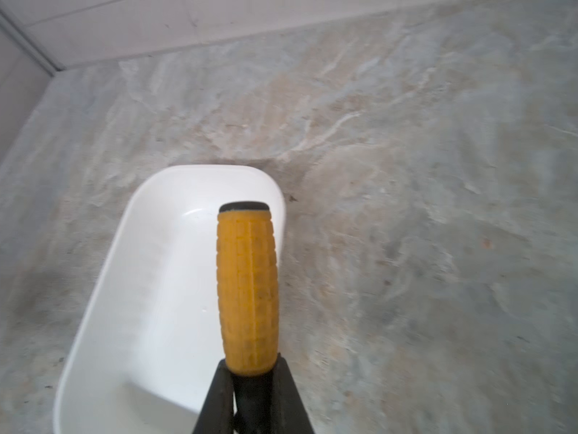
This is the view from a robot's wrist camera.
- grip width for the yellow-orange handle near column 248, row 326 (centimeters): 1.7
